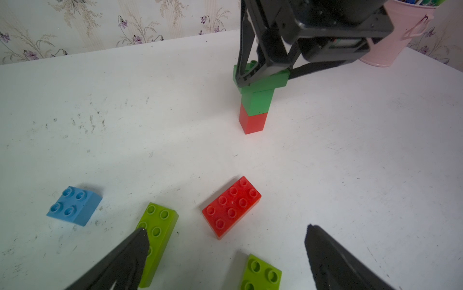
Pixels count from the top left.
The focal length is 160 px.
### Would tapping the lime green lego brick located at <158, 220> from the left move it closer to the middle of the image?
Yes

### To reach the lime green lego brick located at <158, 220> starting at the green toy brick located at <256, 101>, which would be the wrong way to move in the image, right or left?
Right

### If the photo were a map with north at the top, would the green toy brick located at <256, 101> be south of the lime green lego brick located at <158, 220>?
No

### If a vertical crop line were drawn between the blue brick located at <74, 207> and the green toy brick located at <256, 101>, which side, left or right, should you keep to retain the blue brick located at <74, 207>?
Left

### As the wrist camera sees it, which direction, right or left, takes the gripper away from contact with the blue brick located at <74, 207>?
Right

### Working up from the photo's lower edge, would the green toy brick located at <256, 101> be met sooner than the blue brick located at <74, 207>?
No

